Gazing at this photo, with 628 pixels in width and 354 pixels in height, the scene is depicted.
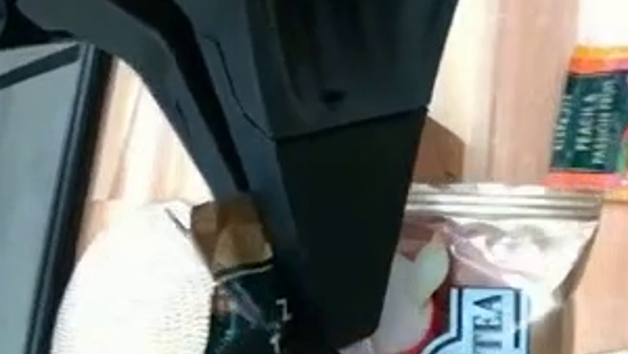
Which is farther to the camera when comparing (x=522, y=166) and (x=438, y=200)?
(x=522, y=166)

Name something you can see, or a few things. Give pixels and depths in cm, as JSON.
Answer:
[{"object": "sachet", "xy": [266, 313], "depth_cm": 10.3}]

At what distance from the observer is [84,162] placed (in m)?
0.524

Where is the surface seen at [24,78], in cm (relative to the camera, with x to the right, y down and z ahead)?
(-104.6, -35.8, 236.4)

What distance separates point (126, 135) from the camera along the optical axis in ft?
1.670

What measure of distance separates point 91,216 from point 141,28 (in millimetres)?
428

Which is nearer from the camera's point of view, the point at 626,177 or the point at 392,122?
the point at 392,122

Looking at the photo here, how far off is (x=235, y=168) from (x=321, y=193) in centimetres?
1.7

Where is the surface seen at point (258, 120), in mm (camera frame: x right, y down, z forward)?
(-8, -8, 93)

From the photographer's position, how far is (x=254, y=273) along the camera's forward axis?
10.4 centimetres

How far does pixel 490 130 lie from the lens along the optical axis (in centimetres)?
32.7

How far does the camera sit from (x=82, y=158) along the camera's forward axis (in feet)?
1.716

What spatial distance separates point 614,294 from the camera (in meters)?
0.274

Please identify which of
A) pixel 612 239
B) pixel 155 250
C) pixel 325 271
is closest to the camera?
pixel 325 271

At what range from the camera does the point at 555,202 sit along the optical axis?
10.9cm

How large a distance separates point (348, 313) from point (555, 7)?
26.1 cm

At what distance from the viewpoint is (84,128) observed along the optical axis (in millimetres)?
528
